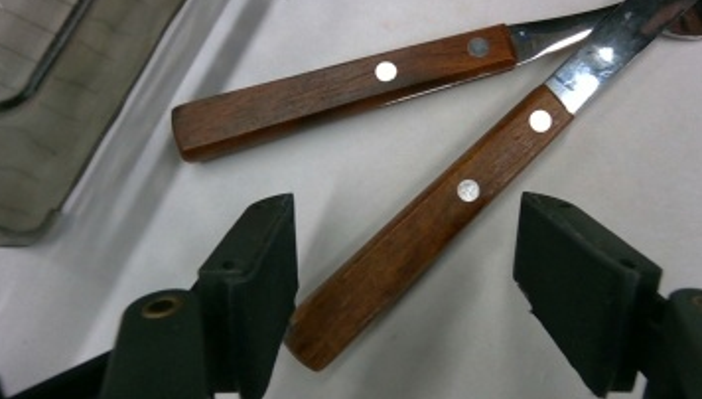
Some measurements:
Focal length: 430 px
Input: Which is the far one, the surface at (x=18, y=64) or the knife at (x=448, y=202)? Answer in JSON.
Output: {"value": "surface at (x=18, y=64)"}
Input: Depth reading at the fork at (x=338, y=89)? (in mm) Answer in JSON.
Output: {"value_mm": 119}
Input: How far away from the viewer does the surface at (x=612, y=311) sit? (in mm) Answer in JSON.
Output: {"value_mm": 65}
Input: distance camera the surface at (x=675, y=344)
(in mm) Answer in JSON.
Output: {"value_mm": 57}
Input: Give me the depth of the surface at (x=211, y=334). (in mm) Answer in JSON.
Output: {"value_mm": 67}
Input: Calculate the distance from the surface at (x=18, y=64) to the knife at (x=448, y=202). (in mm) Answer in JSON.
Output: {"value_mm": 136}
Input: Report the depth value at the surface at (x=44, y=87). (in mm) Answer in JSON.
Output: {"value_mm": 103}
